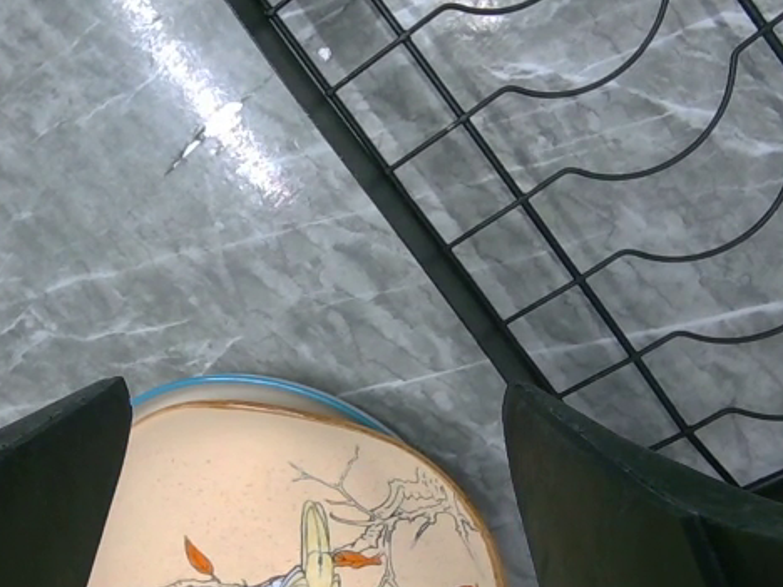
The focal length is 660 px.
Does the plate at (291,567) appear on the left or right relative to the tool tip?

With respect to the fingers, the plate at (291,567) is located on the left.

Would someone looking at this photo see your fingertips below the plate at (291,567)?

No.

